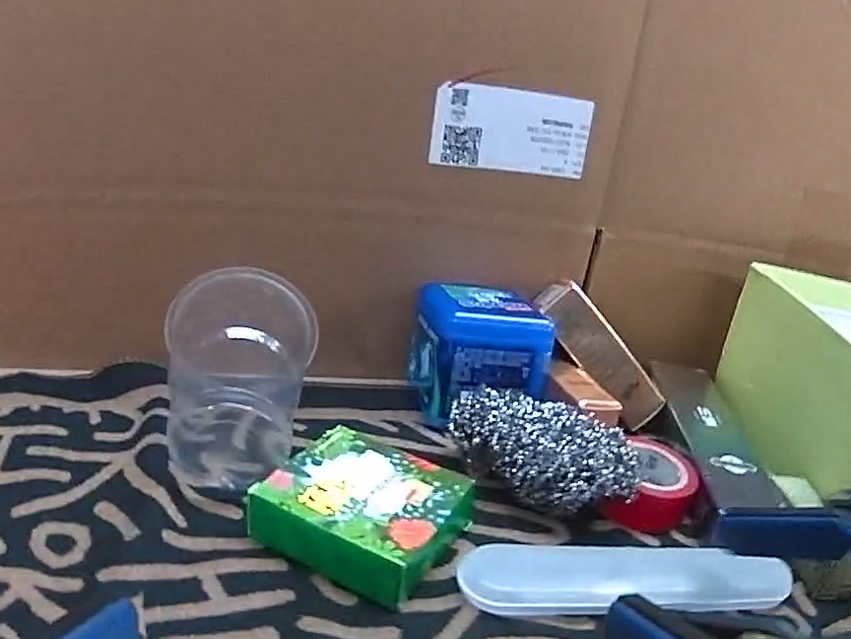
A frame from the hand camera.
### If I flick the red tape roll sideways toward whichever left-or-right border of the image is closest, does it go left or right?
right

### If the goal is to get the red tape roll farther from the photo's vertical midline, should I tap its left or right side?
left

